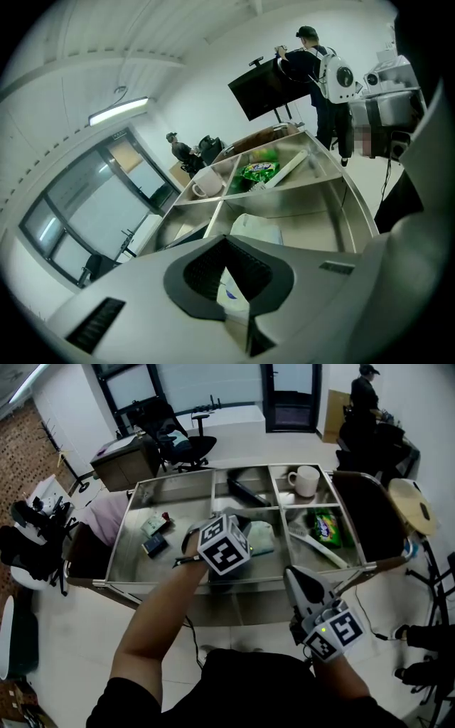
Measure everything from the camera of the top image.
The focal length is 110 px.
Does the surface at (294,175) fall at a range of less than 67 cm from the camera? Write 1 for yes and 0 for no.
1
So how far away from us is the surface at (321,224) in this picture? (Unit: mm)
Looks like 147 mm.
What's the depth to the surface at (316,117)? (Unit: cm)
Around 173.0 cm.
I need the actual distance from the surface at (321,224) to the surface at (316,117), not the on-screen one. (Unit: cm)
They're about 278.1 cm apart.
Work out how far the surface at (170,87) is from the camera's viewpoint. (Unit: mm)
I'd say 2115 mm.
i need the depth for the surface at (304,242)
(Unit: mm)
145 mm, roughly.
